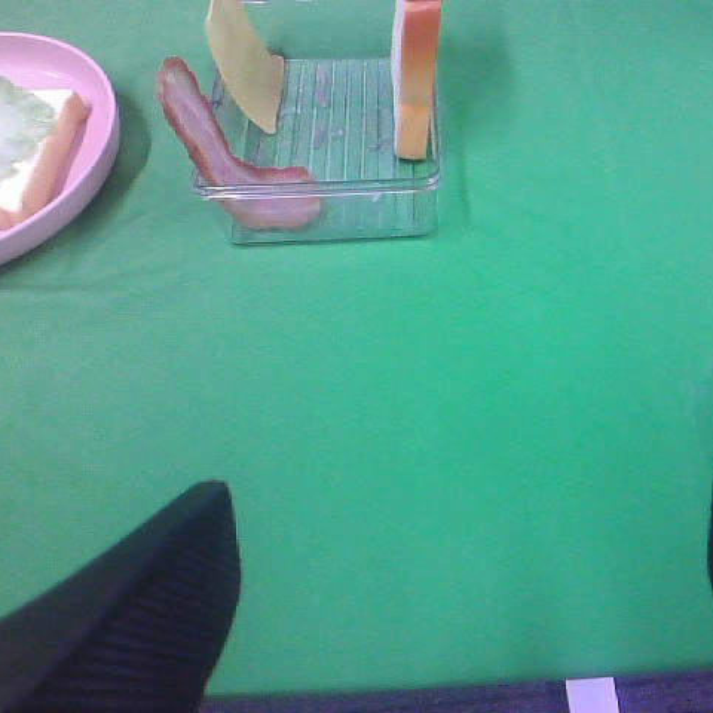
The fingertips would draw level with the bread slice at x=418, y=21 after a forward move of 317 millimeters.
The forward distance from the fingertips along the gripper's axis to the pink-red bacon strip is 307 millimeters.
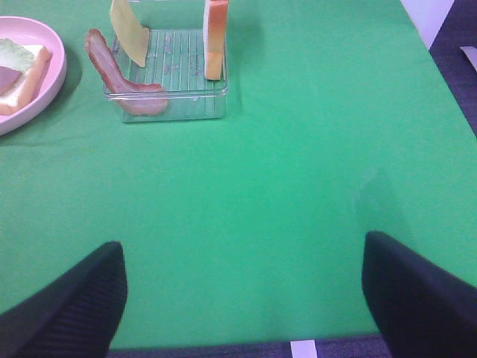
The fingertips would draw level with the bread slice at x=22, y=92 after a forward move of 341 millimeters.
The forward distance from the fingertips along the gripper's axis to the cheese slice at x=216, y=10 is 316 millimeters.
